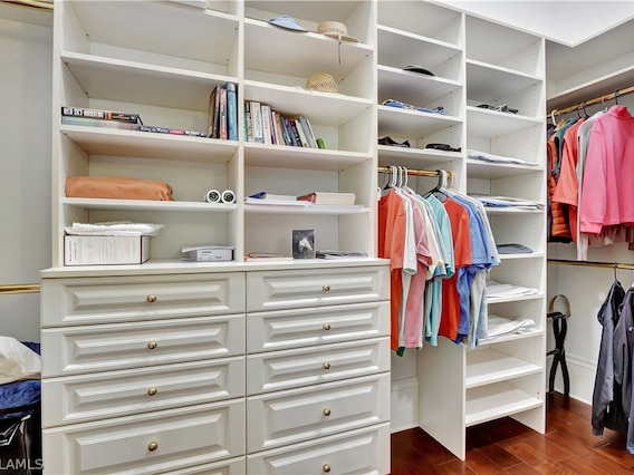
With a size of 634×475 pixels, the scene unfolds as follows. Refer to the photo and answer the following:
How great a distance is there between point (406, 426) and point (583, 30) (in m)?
2.90

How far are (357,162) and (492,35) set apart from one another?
3.85 feet

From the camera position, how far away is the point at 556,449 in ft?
6.36

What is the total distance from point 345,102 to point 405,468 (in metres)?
1.87

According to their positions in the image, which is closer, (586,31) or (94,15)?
(94,15)

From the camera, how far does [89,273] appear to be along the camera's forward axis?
1215 millimetres

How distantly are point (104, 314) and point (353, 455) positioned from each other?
1190 millimetres

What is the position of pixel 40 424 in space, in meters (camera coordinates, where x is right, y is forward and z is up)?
(-1.02, 1.32, -0.69)

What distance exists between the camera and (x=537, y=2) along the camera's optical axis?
2464 millimetres

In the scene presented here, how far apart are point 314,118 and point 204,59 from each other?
2.01 feet

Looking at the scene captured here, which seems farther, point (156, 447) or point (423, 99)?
point (423, 99)

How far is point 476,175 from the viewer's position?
2346 mm

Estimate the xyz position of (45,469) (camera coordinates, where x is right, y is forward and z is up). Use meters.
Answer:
(-0.91, 1.20, -0.78)

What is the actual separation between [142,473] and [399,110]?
188 centimetres

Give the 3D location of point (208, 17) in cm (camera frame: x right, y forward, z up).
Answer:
(-44, 145, 89)

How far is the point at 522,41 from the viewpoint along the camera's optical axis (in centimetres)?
210

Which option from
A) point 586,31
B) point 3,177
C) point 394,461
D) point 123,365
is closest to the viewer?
point 123,365

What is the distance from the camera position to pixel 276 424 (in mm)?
1449

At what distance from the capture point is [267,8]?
181cm

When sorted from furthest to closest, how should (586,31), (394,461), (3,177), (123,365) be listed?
(586,31), (394,461), (3,177), (123,365)

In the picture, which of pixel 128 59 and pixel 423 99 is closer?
pixel 128 59

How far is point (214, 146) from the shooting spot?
58.7 inches

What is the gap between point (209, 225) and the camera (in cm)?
179
